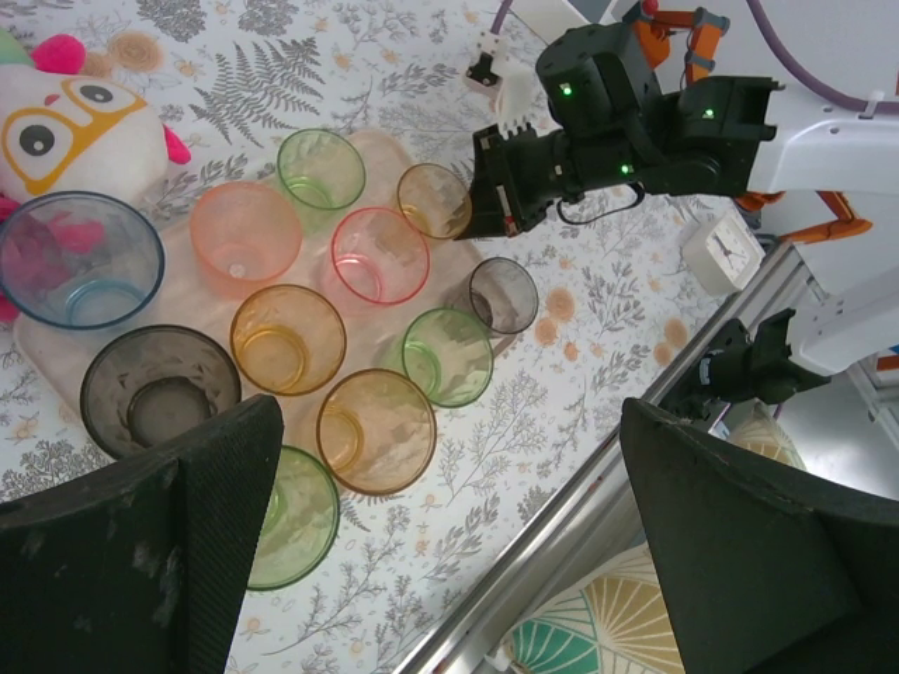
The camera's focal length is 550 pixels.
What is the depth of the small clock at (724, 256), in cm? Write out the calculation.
Real size ≈ 9.8 cm
Endpoints: (704, 225), (745, 287)
Size in the image = √((745 - 704)² + (287 - 225)²) = 74 px
Distance from the camera = focal length × real size / size in the image = 550 × 9.8 / 74 = 72.8 cm
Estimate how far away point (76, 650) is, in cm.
7.2
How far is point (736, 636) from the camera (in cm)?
8.8
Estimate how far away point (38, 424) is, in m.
0.400
